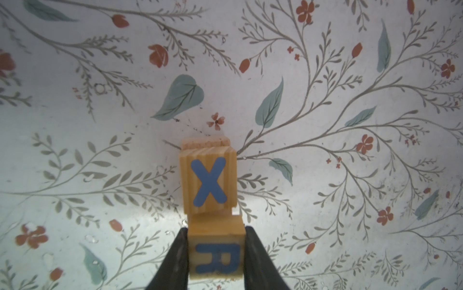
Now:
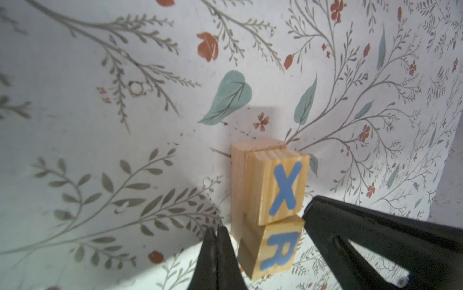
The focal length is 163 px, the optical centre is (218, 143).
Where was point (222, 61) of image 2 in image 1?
[172, 67]
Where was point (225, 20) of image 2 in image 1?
[174, 33]
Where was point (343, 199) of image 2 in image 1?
[337, 218]
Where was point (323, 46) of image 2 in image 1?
[290, 48]
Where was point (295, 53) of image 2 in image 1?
[252, 57]
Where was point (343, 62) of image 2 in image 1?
[321, 64]
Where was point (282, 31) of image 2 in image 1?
[235, 38]
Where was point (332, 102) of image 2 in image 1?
[308, 106]
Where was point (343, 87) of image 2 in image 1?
[324, 90]
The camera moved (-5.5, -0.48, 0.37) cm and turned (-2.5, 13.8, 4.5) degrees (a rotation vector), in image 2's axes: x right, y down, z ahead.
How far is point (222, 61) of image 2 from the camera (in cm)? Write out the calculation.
Match in image 1: (172, 67)
Lens distortion: small, but non-square pixels can throw off triangulation
Estimated depth: about 8.2 cm
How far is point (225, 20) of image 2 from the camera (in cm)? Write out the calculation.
Match in image 1: (174, 33)
Lens distortion: small, but non-square pixels can throw off triangulation
Estimated depth: about 7.8 cm
